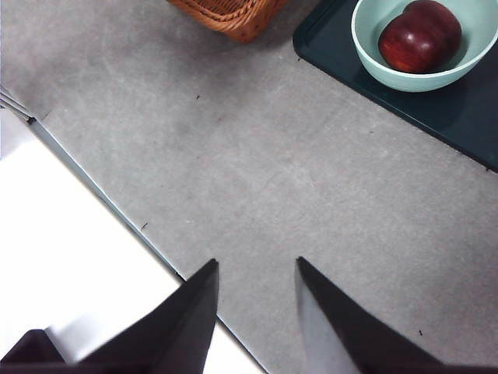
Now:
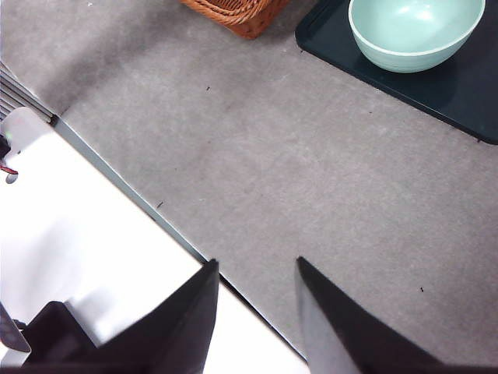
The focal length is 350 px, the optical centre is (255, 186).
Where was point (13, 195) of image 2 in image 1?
out of view
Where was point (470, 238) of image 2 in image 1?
[474, 279]
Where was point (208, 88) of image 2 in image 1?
[197, 97]
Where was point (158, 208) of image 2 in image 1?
[143, 229]
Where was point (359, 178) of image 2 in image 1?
[358, 205]
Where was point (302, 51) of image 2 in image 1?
[299, 59]
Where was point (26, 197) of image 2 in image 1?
[5, 211]
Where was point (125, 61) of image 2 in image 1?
[110, 63]
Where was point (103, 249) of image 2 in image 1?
[84, 272]
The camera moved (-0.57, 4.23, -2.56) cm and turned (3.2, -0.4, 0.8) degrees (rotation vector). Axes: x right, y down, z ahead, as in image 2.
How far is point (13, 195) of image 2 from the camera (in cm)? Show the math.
Match in image 1: out of view, so can't triangulate
Depth ≈ 45.0 cm
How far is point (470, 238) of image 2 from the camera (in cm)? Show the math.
Match in image 1: (474, 279)
Lens distortion: small
Corrected for the turn = (474, 279) rotated by (-3.2, 0.4, -0.8) degrees = (483, 298)
Disparity in y = 298 - 238 = 60 px
Pixels from centre = 298 - 186 = 112 px
Depth = (focal length * move down - pixels from centre * move ahead) / disparity = (350 * 4.23 - 112 * (-2.56)) / 60 = (1480.5 - (-286.72)) / 60 = 1767.22 / 60 = 29.5 cm
